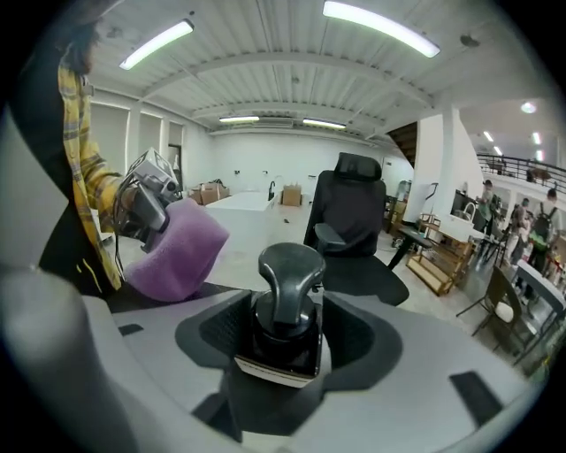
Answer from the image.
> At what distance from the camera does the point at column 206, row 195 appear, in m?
About 3.849 m
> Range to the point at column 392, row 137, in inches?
About 113.7 in
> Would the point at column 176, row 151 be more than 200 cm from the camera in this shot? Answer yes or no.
Yes
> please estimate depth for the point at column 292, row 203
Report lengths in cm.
About 466.9 cm
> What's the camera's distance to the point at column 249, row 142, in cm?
About 452.4 cm
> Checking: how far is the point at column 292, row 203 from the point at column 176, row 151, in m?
About 4.211 m
